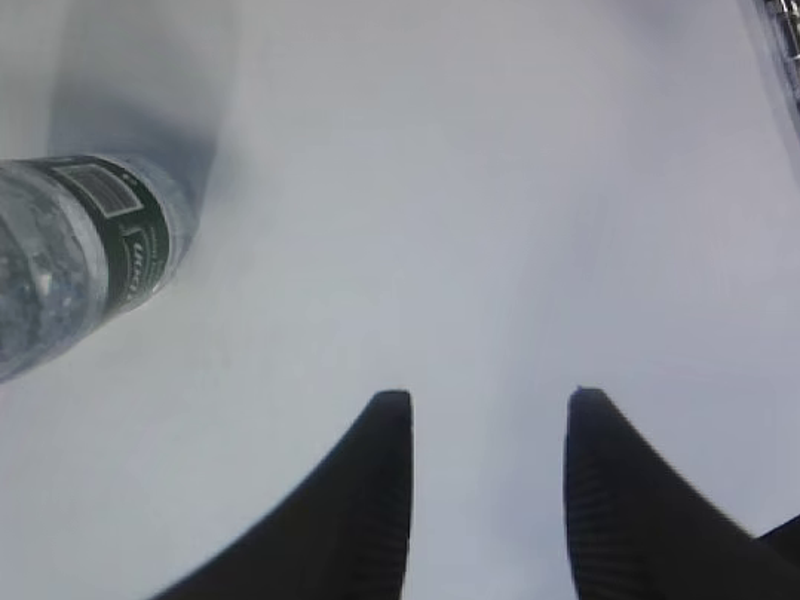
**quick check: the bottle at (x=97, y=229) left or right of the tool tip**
Left.

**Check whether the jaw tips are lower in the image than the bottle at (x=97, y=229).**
Yes.

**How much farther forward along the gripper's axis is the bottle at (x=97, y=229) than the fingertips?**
101 mm.

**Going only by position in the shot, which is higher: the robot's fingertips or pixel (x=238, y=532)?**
The robot's fingertips.

